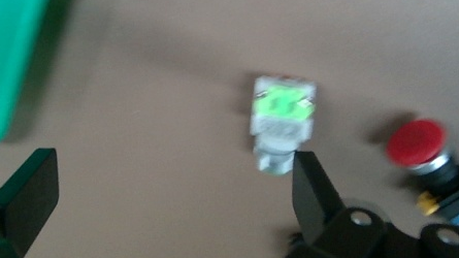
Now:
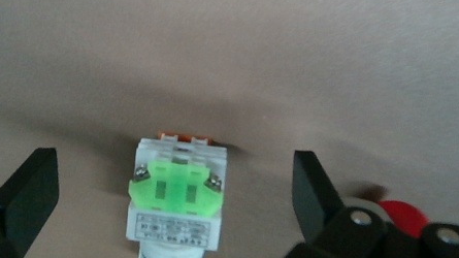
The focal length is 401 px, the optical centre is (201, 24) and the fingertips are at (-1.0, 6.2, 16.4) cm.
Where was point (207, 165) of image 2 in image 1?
[302, 91]
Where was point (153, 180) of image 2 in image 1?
[269, 98]
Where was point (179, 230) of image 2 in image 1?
[284, 129]
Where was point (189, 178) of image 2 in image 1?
[290, 97]
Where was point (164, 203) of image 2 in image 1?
[275, 112]
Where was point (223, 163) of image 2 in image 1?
[312, 89]
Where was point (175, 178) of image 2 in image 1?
[282, 97]
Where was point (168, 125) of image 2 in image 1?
[275, 69]
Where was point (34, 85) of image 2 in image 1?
[191, 46]
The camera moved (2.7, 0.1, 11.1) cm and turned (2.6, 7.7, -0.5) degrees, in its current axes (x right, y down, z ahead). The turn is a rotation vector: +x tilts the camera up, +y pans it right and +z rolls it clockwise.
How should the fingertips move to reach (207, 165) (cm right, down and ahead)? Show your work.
In image 1: (302, 91)
Lens distortion: small
With the camera's turn undone = (302, 91) rotated by (-2.6, -7.7, 0.5) degrees = (246, 109)
Parallax in y = 109 - 165 = -56 px
Pixels from centre = 109 - 24 = 85 px
Depth = (focal length · move down - pixels from centre · move ahead) / parallax = (401 · 0.1 - 85 · 11.1) / (-56) = (40.1 - 943.5) / (-56) = -903.4 / (-56) = 16.1 cm
Right of the camera = (x - centre x) · depth / focal length = (207 - 201) · 16.1 / 401 = 0.2 cm
Down from the camera = (y - centre y) · depth / focal length = (165 - 24) · 16.1 / 401 = 5.7 cm
Offset = (right, down, depth) - fingertips = (0.2, 5.7, 16.1) - (-1.0, 6.2, 16.4) = (1.2, -0.5, -0.3) cm
Between the fingers? yes
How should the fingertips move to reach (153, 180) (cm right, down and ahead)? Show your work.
In image 1: (269, 98)
Lens distortion: small
With the camera's turn undone = (269, 98) rotated by (-2.6, -7.7, 0.5) degrees = (214, 116)
Parallax in y = 116 - 180 = -64 px
Pixels from centre = 116 - 24 = 92 px
Depth = (focal length · move down - pixels from centre · move ahead) / parallax = (401 · 0.1 - 92 · 11.1) / (-64) = (40.1 - 1021.2) / (-64) = -981.1 / (-64) = 15.3 cm
Right of the camera = (x - centre x) · depth / focal length = (153 - 201) · 15.3 / 401 = -1.8 cm
Down from the camera = (y - centre y) · depth / focal length = (180 - 24) · 15.3 / 401 = 6.0 cm
Offset = (right, down, depth) - fingertips = (-1.8, 6.0, 15.3) - (-1.0, 6.2, 16.4) = (-0.8, -0.2, -1.1) cm
Between the fingers? yes
